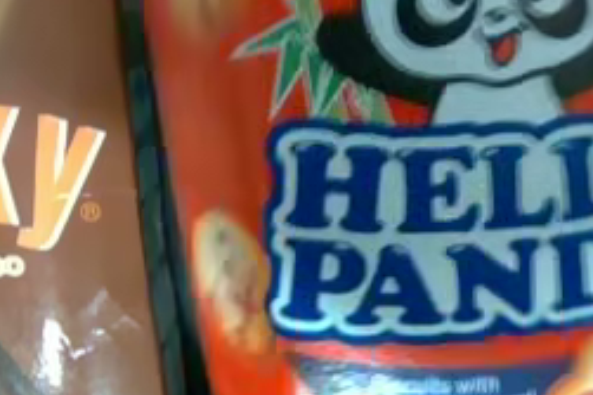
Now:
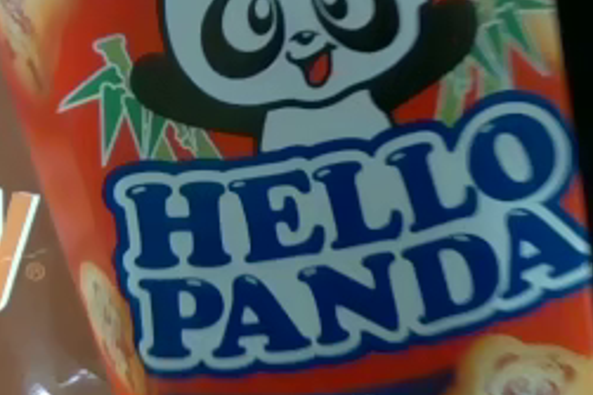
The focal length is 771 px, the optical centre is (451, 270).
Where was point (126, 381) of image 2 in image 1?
[233, 337]
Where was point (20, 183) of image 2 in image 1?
[88, 117]
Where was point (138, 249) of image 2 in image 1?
[291, 207]
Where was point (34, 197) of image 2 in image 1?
[99, 134]
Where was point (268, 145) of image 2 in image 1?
[440, 118]
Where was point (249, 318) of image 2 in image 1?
[389, 287]
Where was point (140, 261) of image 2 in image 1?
[291, 219]
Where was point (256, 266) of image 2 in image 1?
[406, 237]
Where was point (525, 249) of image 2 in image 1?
out of view
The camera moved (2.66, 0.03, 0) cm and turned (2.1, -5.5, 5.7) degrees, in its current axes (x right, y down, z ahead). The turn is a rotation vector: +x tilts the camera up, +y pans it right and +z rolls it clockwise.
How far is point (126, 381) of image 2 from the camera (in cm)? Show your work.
Match in image 1: (233, 337)
Lens distortion: small
Without the rotation = (233, 337) rotated by (-2.1, 5.5, -5.7) degrees = (319, 381)
Shift in x = 319 − 126 = 193 px
Pixels from centre = 319 − 451 = -132 px
Depth = (focal length × move right − pixels from centre × move ahead) / shift = (771 × 2.66 − (-132) × 0) / 193 = (2050.86 − 0) / 193 = 2050.86 / 193 = 10.6 cm
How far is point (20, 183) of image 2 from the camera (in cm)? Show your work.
Match in image 1: (88, 117)
Lens distortion: small
Without the rotation = (88, 117) rotated by (-2.1, 5.5, -5.7) degrees = (165, 183)
Shift in x = 165 − 20 = 145 px
Pixels from centre = 165 − 451 = -286 px
Depth = (focal length × move right − pixels from centre × move ahead) / shift = (771 × 2.66 − (-286) × 0) / 145 = (2050.86 − 0) / 145 = 2050.86 / 145 = 14.1 cm
